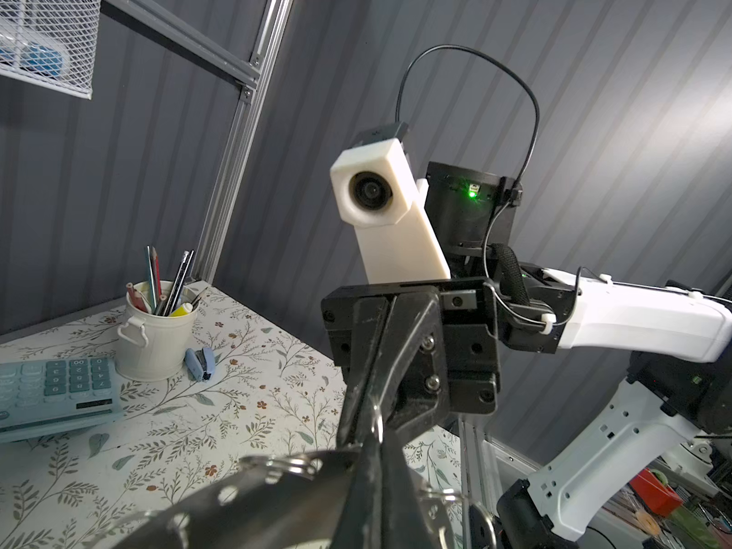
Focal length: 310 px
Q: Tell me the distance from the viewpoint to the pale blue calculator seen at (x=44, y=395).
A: 389 mm
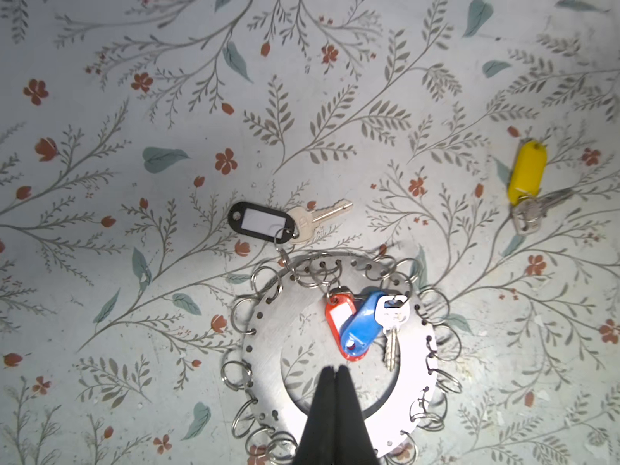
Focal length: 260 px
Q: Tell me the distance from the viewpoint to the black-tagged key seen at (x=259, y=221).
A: 194 mm
